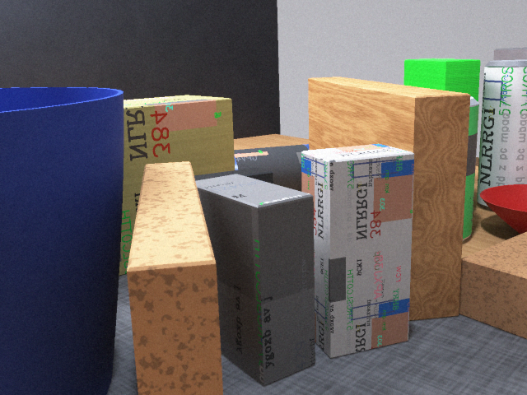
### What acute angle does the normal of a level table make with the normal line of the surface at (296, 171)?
About 72 degrees.

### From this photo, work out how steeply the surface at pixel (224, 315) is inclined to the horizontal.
About 90 degrees.

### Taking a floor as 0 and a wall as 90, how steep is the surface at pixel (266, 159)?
About 41 degrees.

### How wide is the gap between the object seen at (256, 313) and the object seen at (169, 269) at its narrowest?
About 0.4 cm.

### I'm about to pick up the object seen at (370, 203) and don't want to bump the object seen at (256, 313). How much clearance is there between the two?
About 0.9 cm.

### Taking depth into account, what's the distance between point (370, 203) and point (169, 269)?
About 15.2 cm.

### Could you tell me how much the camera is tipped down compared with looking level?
About 14 degrees.

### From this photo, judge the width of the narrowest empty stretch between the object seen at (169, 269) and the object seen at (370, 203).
About 5.6 cm.

